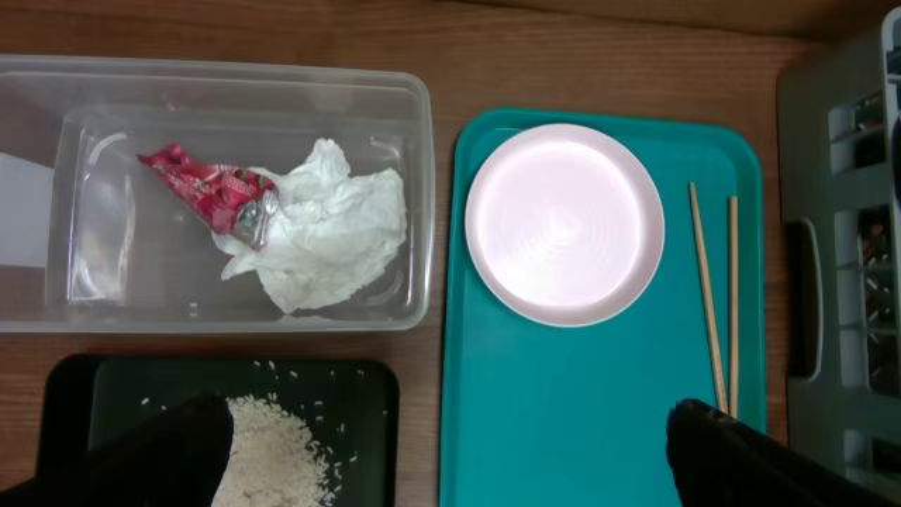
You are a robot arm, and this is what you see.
the black tray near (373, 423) horizontal side vs hand - Left.
viewer distance to the black tray - 15.8 inches.
the white napkin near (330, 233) forward separation from fingertips along the approach axis - 11.1 inches.
the white napkin L/R of the jaws - Left.
vertical aim offset for the black tray, gripper frame - 9.4 inches down.
the red-and-silver wrapper horizontal side vs hand - Left.
